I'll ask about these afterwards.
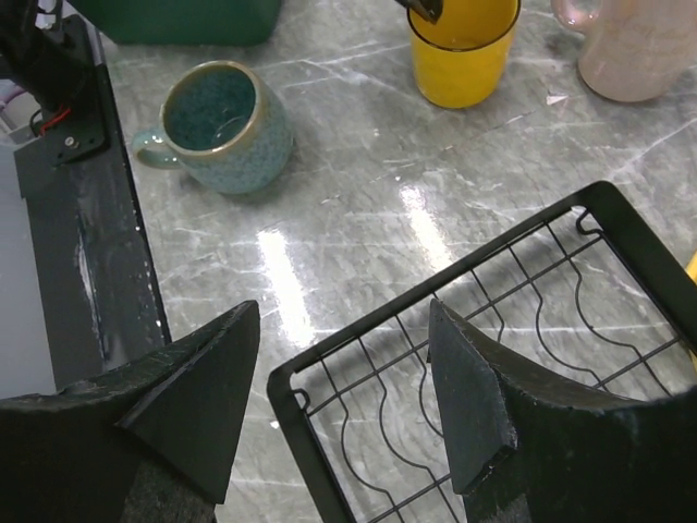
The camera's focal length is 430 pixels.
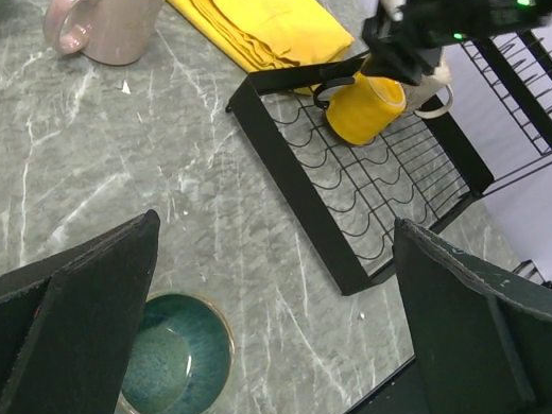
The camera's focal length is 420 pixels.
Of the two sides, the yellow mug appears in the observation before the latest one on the right.
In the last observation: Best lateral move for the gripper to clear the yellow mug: left.
